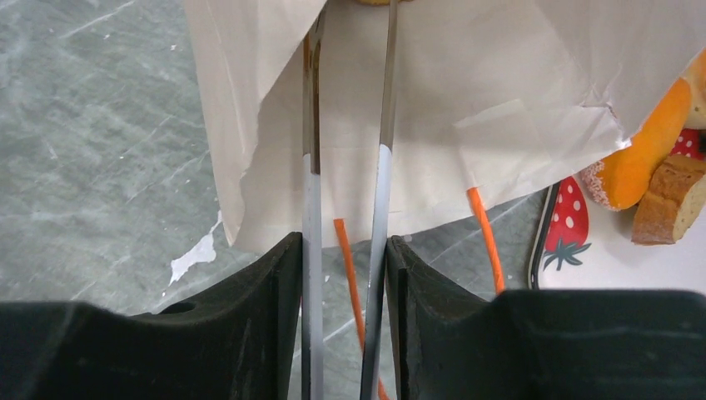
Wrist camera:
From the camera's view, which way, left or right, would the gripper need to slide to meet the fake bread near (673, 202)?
right
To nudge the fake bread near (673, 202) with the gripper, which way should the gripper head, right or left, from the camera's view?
right
